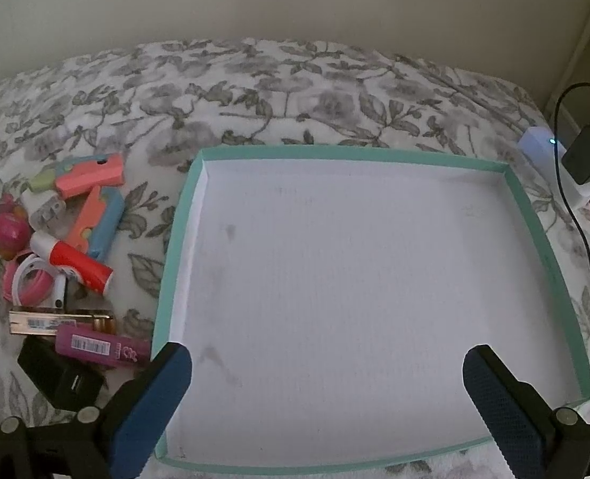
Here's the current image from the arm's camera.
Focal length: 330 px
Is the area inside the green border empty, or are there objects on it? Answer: Empty
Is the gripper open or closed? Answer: Open
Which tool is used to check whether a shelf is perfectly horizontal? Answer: A spirit level
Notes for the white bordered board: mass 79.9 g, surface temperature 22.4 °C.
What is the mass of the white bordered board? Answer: 79.9 g
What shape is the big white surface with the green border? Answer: It is roughly rectangular.
Which one is less deep in the scene, the spot at (448,342) or the spot at (465,413)? Answer: the spot at (465,413)
